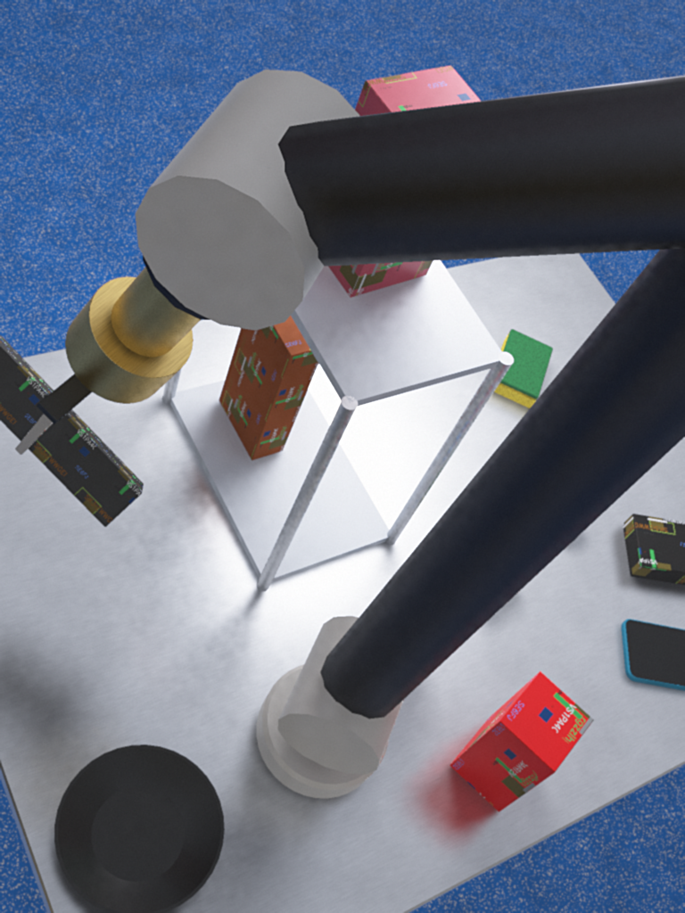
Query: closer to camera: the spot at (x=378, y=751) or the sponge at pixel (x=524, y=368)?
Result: The spot at (x=378, y=751)
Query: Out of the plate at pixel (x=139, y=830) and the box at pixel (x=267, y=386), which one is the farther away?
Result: The box
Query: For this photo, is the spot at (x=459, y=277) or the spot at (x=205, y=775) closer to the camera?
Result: The spot at (x=205, y=775)
